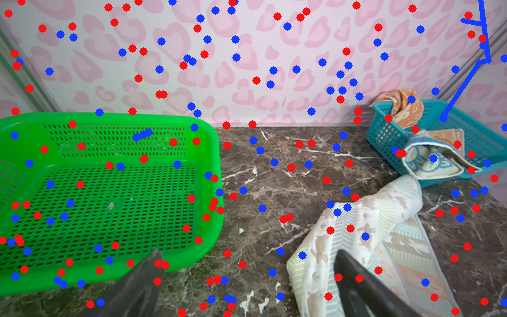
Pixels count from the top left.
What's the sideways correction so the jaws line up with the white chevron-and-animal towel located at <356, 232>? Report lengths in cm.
right: 18.3

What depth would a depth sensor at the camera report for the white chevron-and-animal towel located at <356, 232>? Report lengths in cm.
29.1

